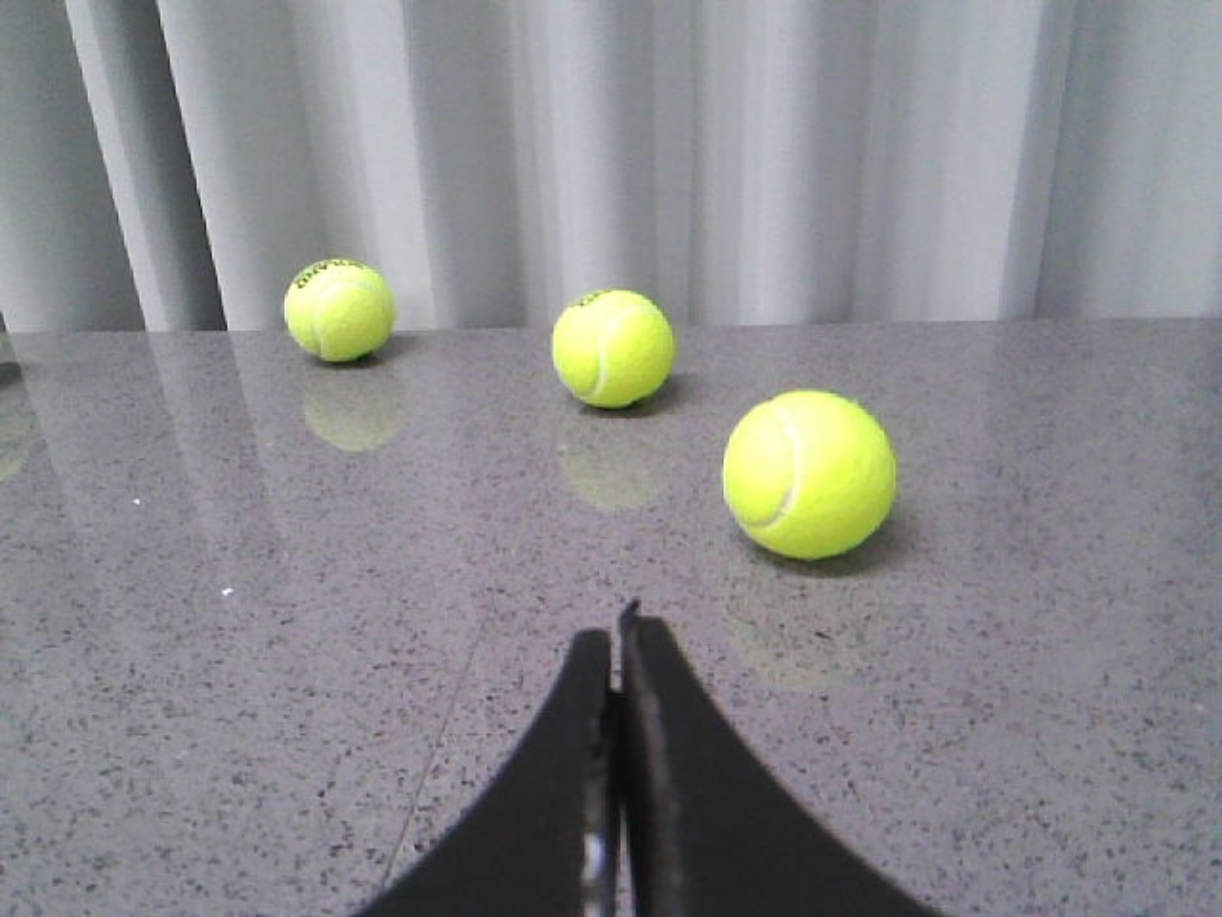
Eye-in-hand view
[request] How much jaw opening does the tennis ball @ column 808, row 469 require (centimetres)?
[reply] The real width of the tennis ball @ column 808, row 469 is roughly 6.5 cm.
